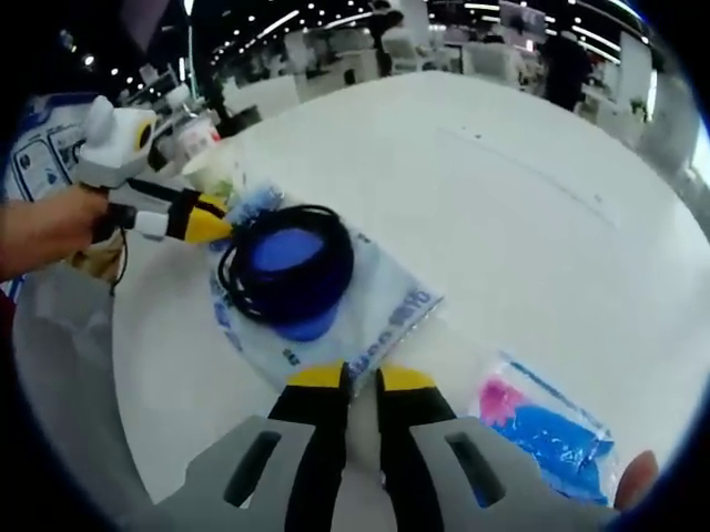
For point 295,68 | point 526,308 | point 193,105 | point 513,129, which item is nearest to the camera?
point 526,308

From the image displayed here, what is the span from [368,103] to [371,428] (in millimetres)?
556

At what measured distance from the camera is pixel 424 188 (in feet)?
0.727

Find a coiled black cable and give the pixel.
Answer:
(283,266)

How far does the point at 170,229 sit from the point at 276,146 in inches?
10.69

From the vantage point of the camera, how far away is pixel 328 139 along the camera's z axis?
1.099 ft

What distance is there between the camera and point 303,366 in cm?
13.1

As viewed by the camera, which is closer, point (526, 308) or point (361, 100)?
point (526, 308)

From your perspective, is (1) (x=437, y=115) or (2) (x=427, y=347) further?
(1) (x=437, y=115)

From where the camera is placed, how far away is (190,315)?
0.571 feet

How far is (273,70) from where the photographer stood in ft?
9.818

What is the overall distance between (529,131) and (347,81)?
459.5 centimetres

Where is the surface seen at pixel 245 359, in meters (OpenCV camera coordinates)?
(-0.082, 0.070, 0.144)

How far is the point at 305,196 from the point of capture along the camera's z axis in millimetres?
244

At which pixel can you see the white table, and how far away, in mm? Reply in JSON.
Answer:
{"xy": [498, 144], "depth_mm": 266}

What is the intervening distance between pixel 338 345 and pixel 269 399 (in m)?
0.061

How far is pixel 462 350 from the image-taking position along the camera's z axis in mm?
127

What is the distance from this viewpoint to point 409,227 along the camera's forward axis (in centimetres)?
19.3

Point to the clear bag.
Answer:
(377, 297)

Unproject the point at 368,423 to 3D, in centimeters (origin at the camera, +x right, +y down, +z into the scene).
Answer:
(0.5, 9.2, 11.0)
